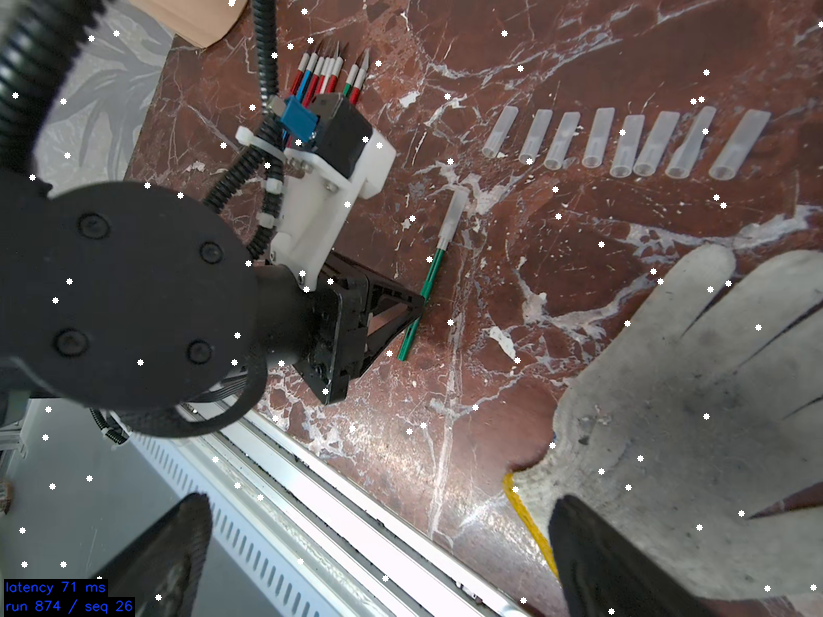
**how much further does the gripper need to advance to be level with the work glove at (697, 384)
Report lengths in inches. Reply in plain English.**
Approx. 4.0 inches.

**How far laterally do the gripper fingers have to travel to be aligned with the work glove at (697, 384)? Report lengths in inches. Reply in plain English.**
Probably 7.3 inches right.

